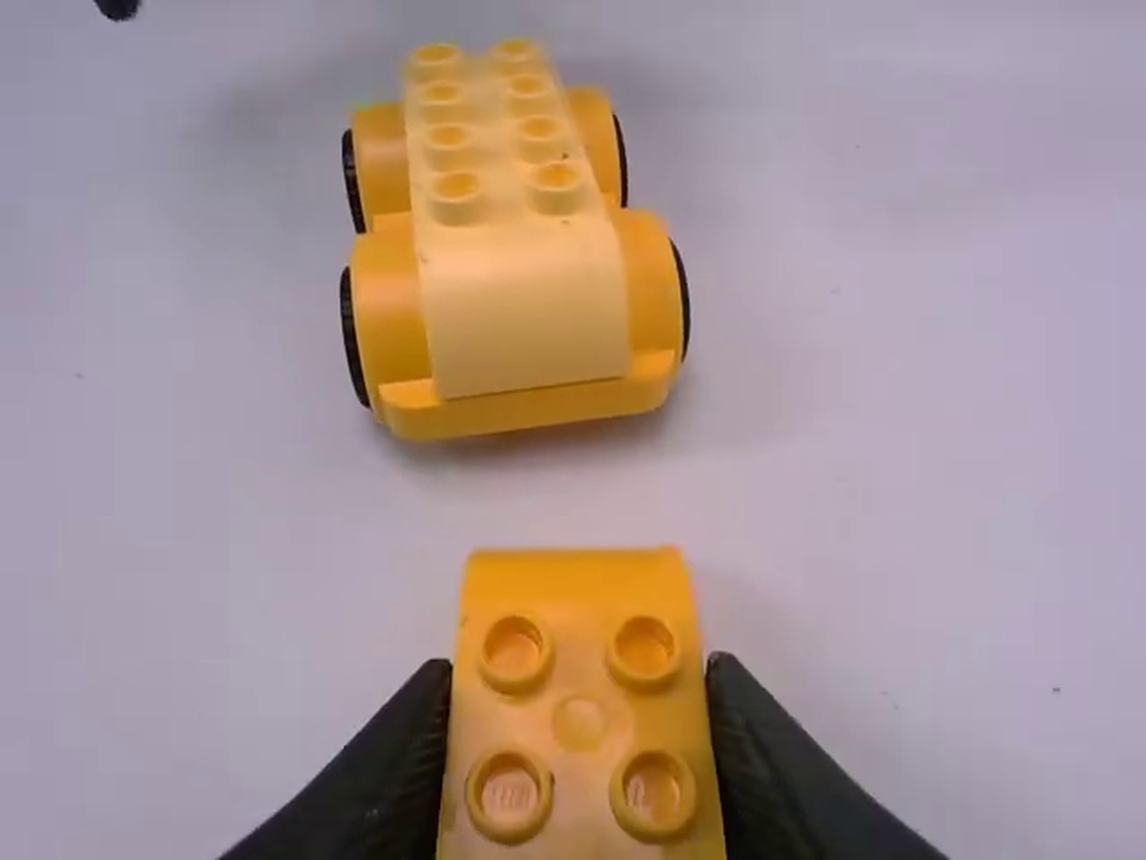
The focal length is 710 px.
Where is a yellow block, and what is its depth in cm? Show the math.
Pixel: (579, 760)
Opposite edges: (452, 704), (704, 704)
Span in pixels = 704 - 452 = 252 px
Physical span ≈ 3.1 cm
Distance = focal length · physical span / span in pixels = 710 · 3.1 / 252 = 8.7 cm
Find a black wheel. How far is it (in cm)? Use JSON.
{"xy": [344, 285], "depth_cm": 12.2}
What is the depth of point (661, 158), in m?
0.201
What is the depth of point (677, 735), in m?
0.083
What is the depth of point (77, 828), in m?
0.096
